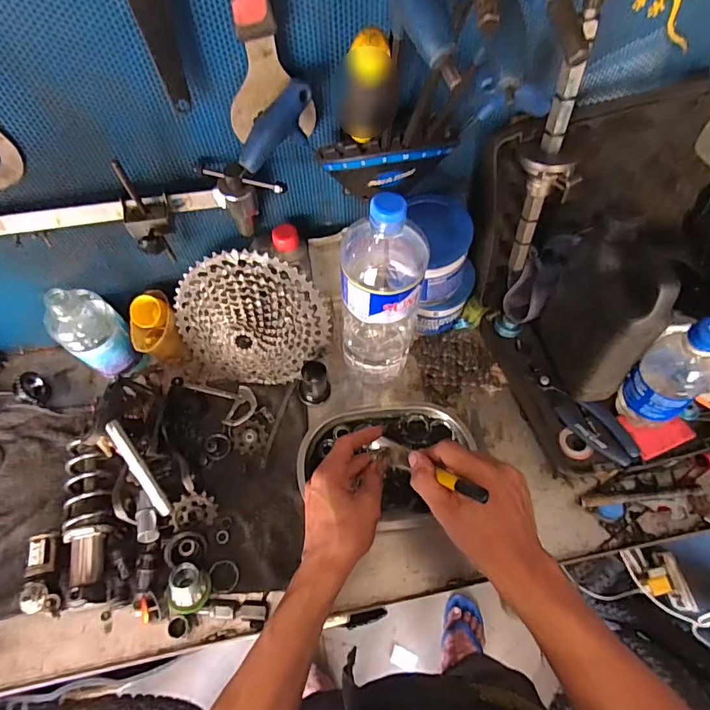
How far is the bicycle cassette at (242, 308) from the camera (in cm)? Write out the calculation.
Edges: (175, 316), (330, 316)
Physical size: about 19.6 cm
Size in the image = 330 - 175 = 155 px
Focal length: about 470 px
Distance from the camera = focal length * physical size / size in the image = 470 * 19.6 / 155 = 59.4 cm
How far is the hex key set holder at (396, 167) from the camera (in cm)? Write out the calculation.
Edges: (317, 154), (454, 149)
Physical size: about 14.0 cm
Size in the image = sqrt((454 - 317)^2 + (154 - 149)^2) = 137 px
Distance from the camera = focal length * physical size / size in the image = 470 * 14.0 / 137 = 48.0 cm
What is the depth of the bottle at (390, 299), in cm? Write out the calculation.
Edges: (385, 191), (385, 383)
Physical size: about 22.0 cm
Size in the image = 383 - 191 = 192 px
Distance from the camera = focal length * physical size / size in the image = 470 * 22.0 / 192 = 53.9 cm
